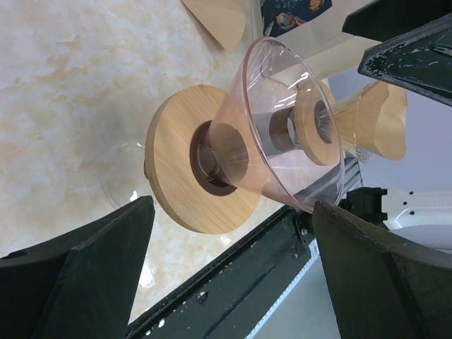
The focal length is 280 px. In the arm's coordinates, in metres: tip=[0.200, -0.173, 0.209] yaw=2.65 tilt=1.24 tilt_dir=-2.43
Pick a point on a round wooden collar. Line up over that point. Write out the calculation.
Round wooden collar: pixel (203, 212)
Going straight down, the gripper lands at: (174, 210)
Error right in the image ~ 0.026 m
Error up in the image ~ -0.001 m
Image right, in the arm's axes = (cos(yaw), sin(yaw)) = (cos(2.65), sin(2.65)) = (-0.882, 0.472)
Image up, in the arm's axes = (-sin(yaw), cos(yaw)) = (-0.472, -0.882)
Move = error right * image right + error up * image up = 0.026 * (-0.882, 0.472) + (-0.001) * (-0.472, -0.882) = (-0.022, 0.013) m
New position = tip + move = (0.200, -0.173) + (-0.022, 0.013) = (0.178, -0.160) m
Length of the move = sqrt((-0.022)**2 + 0.013**2) = 0.026 m
Lined up before moving (within 0.02 m)? 0.026 >= 0.02, so no
